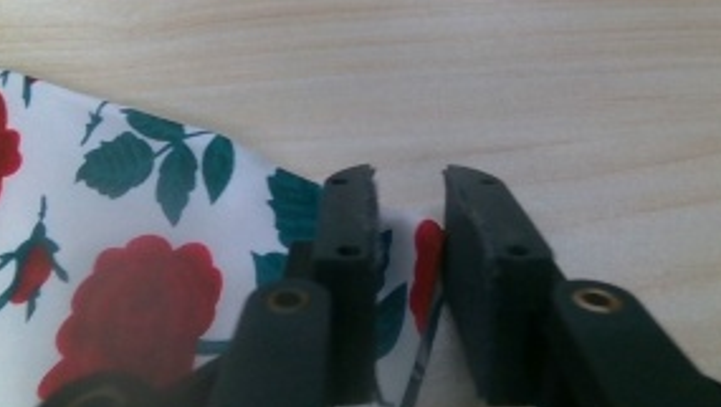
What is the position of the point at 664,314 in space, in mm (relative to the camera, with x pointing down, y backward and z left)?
(21, -106, -58)

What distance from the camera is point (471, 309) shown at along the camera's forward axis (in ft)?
0.265

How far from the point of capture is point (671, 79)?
0.405 feet

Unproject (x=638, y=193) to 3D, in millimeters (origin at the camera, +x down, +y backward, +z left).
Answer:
(-2, -115, -58)

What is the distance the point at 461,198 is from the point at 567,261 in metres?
0.037

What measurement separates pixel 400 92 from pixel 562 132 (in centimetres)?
3.7

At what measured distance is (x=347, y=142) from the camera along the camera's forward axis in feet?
0.407

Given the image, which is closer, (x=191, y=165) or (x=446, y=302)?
(x=446, y=302)

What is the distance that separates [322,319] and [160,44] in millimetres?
102

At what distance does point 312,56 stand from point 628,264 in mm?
84

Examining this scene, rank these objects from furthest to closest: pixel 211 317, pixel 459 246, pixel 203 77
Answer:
1. pixel 203 77
2. pixel 211 317
3. pixel 459 246

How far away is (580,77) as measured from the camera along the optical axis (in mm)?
125

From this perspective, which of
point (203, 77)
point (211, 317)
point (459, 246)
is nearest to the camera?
point (459, 246)

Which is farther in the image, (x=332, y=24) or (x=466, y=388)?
(x=332, y=24)

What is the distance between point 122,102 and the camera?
0.132 metres

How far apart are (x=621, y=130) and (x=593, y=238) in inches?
1.05

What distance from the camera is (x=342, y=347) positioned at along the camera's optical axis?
7.6cm

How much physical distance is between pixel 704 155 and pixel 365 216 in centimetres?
8.1

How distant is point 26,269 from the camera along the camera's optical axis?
119mm

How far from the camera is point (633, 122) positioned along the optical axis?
121 mm

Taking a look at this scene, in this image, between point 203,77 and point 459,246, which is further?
point 203,77

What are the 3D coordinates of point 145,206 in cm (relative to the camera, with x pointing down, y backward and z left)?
(0.0, -12.2, 4.7)

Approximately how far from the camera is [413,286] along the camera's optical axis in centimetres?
9.3
